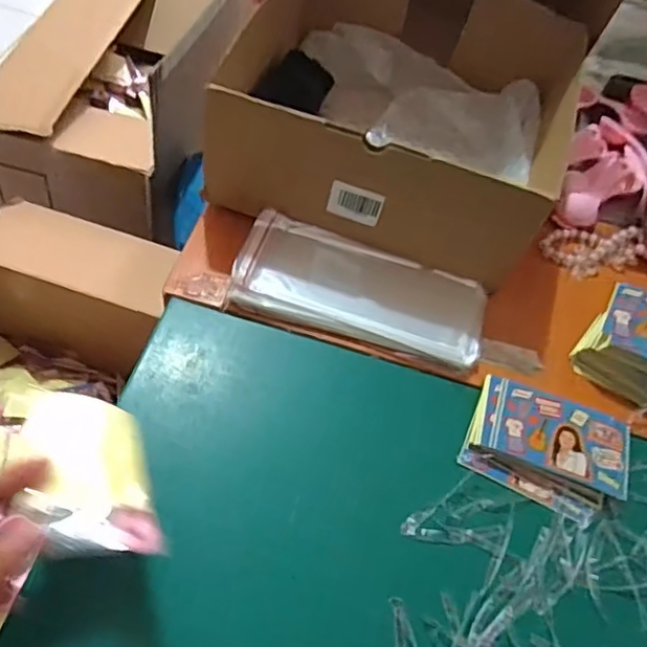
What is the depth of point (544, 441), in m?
0.41
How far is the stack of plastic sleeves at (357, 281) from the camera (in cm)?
47.1
